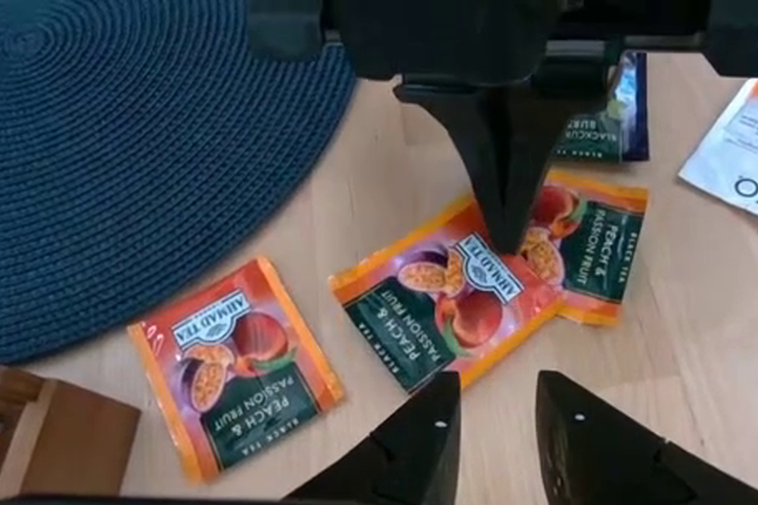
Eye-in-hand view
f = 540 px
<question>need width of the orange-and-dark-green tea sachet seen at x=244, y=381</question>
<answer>About 6.4 centimetres.</answer>
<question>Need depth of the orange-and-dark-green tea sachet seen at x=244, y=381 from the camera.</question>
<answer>The depth is 21.2 centimetres.</answer>
